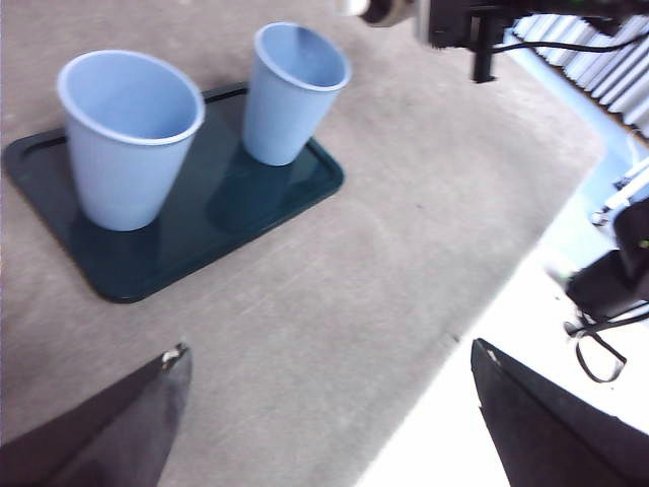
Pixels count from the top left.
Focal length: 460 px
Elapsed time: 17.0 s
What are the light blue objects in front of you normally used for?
They are cups, normally used for holding drinks.
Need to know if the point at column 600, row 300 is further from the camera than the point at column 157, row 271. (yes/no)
Yes.
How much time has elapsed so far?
17.0 s
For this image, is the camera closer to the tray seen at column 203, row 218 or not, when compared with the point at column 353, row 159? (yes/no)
Yes.
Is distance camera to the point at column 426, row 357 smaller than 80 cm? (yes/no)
Yes.
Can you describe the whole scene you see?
Two light blue cups stand on a dark tray on a grey-brown surface. Dark gripper fingers reach in from the bottom corners, and some black equipment with cables is visible at the top and right. Beyond the edge of the surface there is a bright, pale area.
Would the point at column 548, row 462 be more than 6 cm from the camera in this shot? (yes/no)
Yes.
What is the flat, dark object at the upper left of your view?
It is a dark rectangular tray.
